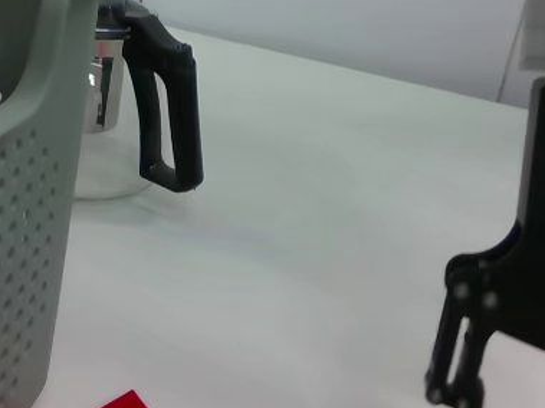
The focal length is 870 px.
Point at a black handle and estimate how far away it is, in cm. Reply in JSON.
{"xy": [151, 51], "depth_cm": 51.5}
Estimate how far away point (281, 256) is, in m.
0.525
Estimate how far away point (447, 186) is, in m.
0.654
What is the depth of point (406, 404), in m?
0.412
